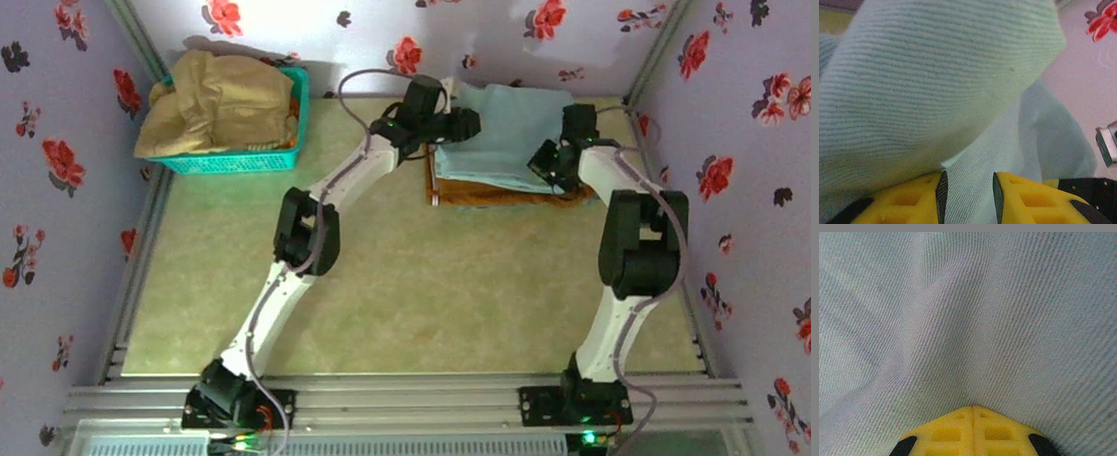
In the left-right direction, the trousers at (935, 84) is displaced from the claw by ten millimetres left.
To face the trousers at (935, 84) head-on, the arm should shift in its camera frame up.
